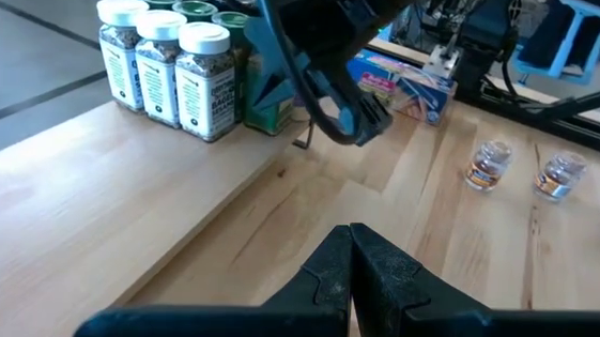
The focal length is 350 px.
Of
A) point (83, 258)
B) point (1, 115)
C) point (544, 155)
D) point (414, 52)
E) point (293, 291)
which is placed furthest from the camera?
point (1, 115)

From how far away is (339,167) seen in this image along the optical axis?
0.433 metres

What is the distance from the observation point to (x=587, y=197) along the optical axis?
45.3 cm

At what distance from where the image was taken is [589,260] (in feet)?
1.200

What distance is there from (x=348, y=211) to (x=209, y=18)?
9.51 inches

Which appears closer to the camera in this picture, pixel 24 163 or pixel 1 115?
pixel 24 163

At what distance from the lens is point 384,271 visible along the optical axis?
71 mm

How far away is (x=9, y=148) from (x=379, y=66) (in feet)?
1.535

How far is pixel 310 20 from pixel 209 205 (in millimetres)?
170

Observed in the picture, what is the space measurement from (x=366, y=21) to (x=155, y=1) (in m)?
0.229

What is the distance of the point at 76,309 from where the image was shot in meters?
0.220

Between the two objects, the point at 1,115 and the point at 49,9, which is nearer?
the point at 1,115

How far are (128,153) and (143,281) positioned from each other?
0.141 m

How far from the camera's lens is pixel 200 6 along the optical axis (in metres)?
0.355

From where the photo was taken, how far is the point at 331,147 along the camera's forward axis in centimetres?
46.5

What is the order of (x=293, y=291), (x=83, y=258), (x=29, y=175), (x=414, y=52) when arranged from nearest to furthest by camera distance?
(x=293, y=291) < (x=83, y=258) < (x=29, y=175) < (x=414, y=52)

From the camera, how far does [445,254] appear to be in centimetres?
34.8

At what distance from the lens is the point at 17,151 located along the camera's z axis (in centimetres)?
32.1

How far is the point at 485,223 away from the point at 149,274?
0.352m

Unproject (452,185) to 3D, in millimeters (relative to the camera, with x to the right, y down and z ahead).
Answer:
(197, 22, 436)

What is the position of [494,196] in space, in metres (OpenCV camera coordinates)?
(0.249, 0.035, 0.429)

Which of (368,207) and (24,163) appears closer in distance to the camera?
(24,163)

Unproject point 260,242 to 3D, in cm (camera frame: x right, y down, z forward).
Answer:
(-3.7, 7.1, 33.1)
